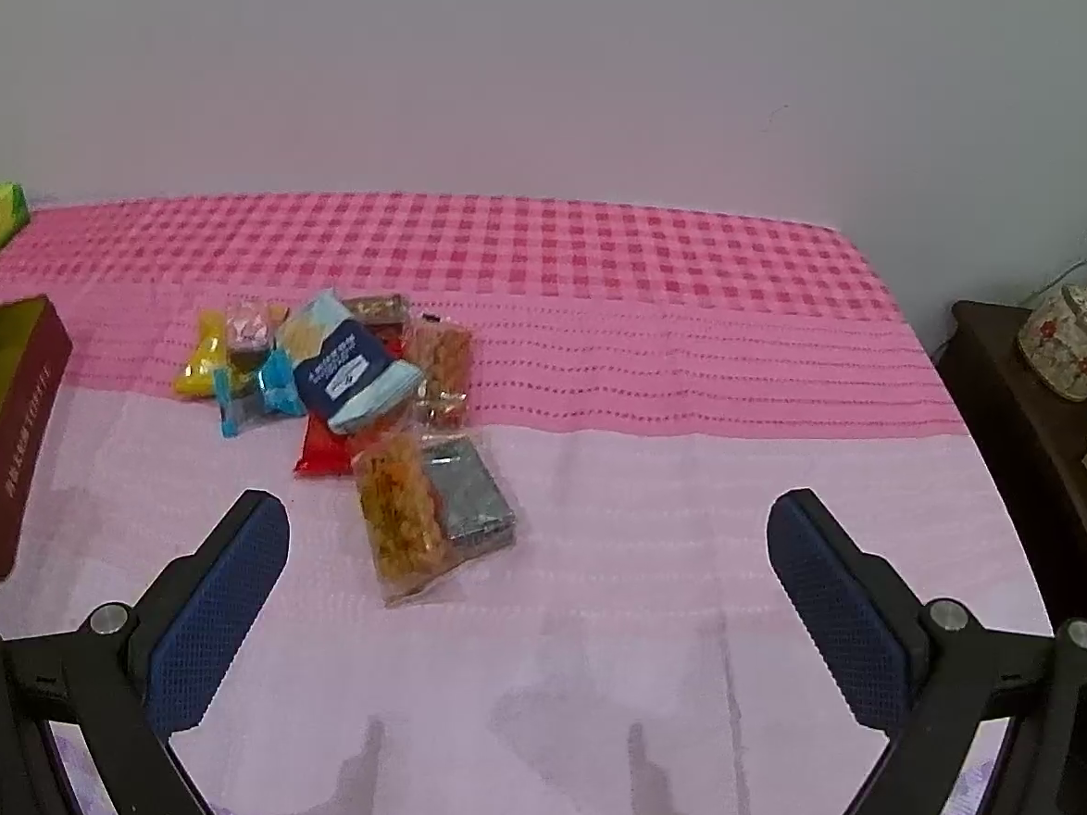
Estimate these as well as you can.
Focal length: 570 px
Would the blue cracker packet located at (347,379) be cut away before the middle if you cropped the photo bit by bit from its right side?
1) yes 2) no
2
Would a person facing the camera need to reach to their left to get the blue cracker packet located at (347,379)?
1) no 2) yes
1
